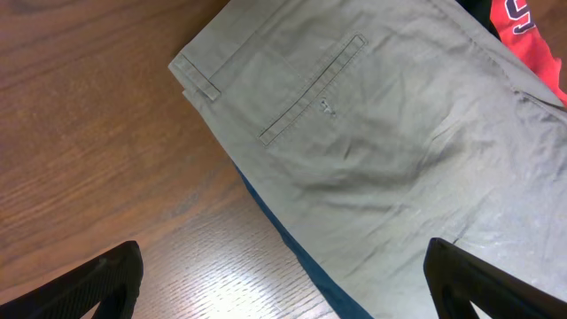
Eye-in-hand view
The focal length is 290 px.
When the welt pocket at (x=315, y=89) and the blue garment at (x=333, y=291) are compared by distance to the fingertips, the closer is the welt pocket.
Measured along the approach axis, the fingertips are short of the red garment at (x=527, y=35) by 0.279 metres.
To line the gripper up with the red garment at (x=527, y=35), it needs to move 0.275 metres to the right.
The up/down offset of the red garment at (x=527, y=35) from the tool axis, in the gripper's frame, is 0.063 metres up.
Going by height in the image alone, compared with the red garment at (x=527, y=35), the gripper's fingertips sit lower.
